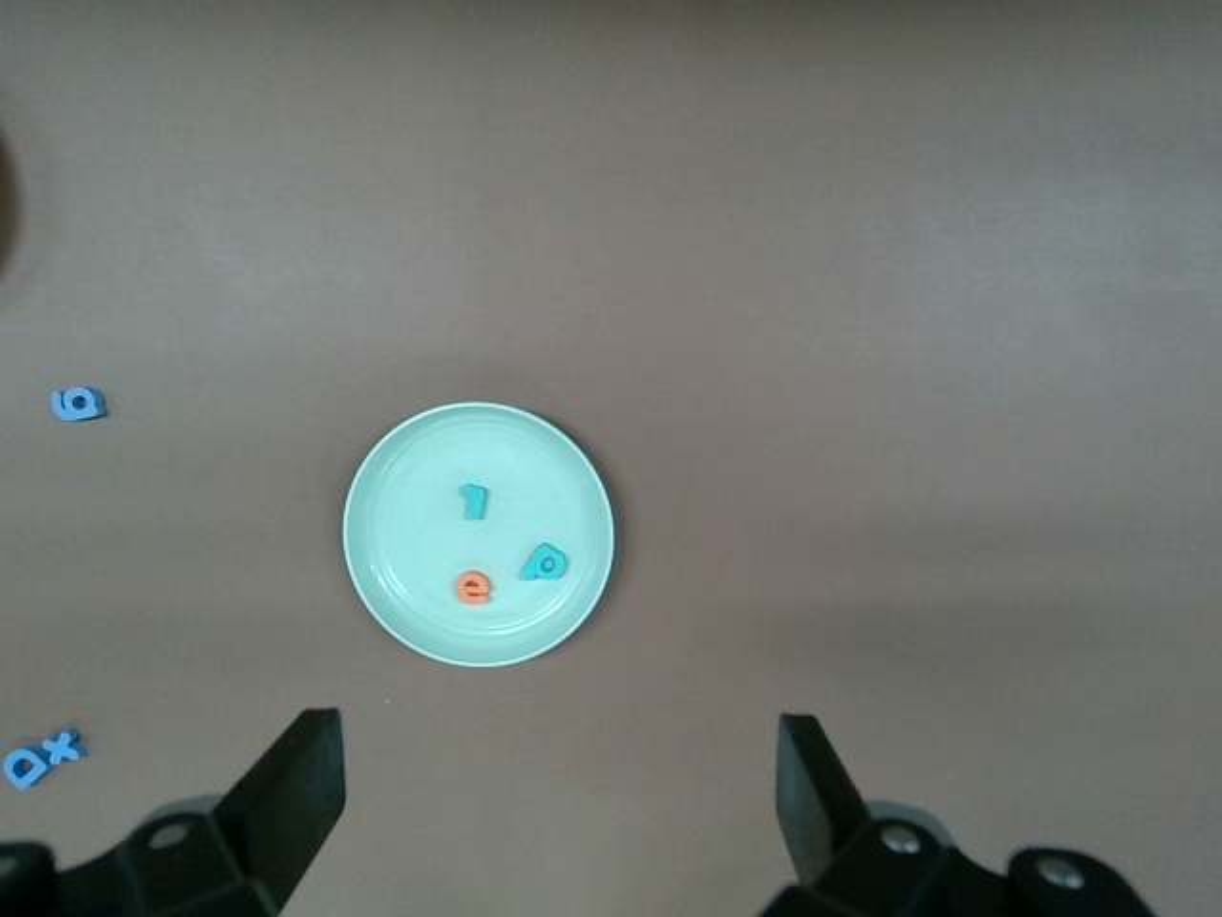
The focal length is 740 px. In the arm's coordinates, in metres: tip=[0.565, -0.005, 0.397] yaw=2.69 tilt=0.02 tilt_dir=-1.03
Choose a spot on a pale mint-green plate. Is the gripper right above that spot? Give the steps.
Pale mint-green plate: at (478, 486)
Where the gripper would land: (607, 486)
Error right in the picture: about -0.097 m
Error up in the picture: about 0.003 m
Picture right, in the arm's axes = (cos(yaw), sin(yaw)) = (cos(2.69), sin(2.69)) = (-0.900, 0.436)
Picture up, in the arm's axes = (-sin(yaw), cos(yaw)) = (-0.436, -0.900)
Move = error right * picture right + error up * picture up = -0.097 * (-0.900, 0.436) + 0.003 * (-0.436, -0.900) = (0.086, -0.045) m
Target = tip + move = (0.565, -0.005) + (0.086, -0.045) = (0.651, -0.050) m
Distance to move = sqrt(0.086^2 + (-0.045)^2) = 0.097 m
Lined up (within 0.02 m)? 0.097 >= 0.02, so no
